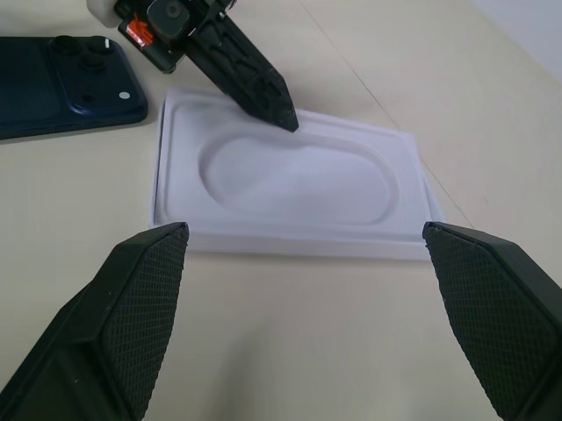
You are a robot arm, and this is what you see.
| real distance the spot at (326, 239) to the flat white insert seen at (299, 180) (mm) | 45 |
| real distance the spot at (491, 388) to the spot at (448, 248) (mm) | 32 |
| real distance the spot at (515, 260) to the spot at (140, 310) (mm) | 75 |
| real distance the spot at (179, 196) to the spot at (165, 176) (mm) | 15 |
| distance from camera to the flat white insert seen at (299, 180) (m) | 0.21 |
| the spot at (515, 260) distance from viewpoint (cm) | 7 |
